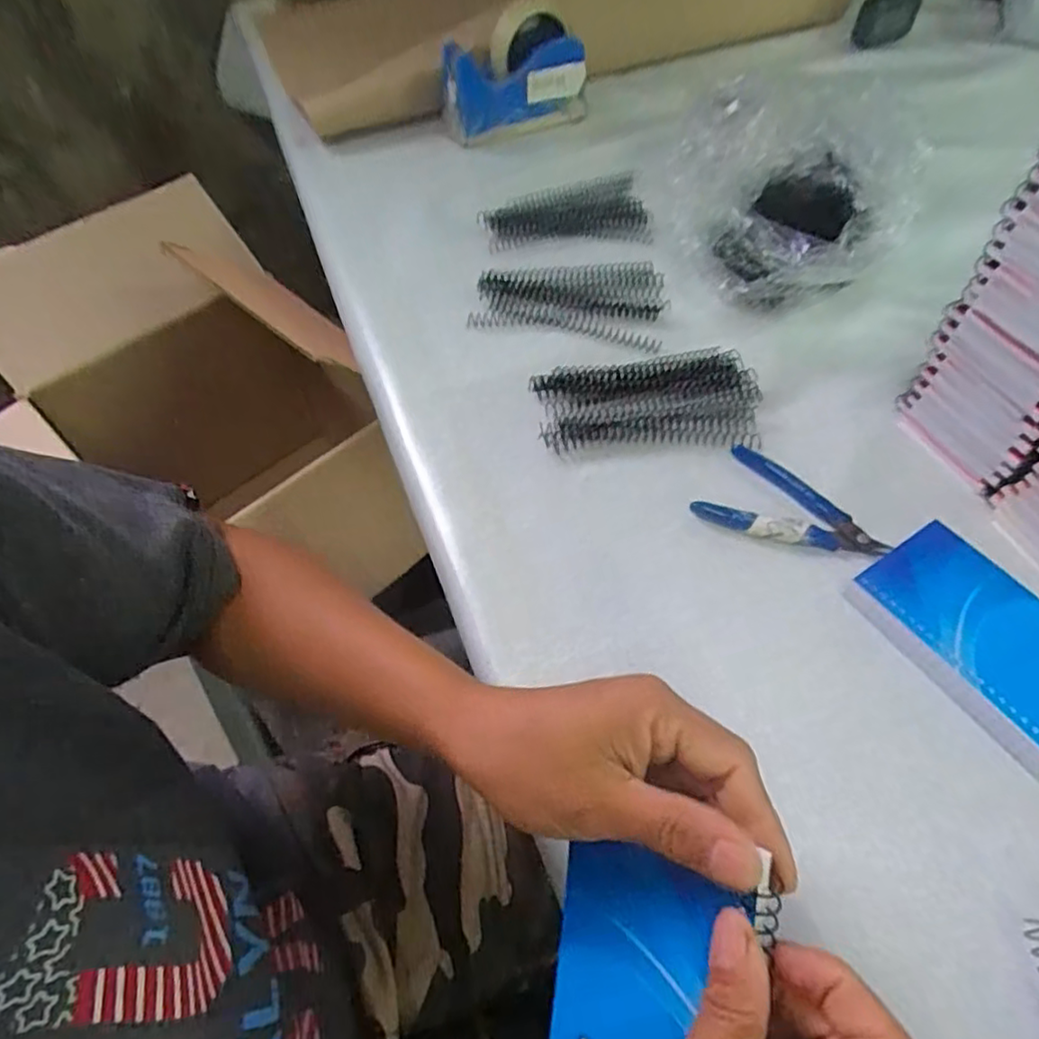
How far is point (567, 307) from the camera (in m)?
0.555
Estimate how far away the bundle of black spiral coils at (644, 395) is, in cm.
49.3
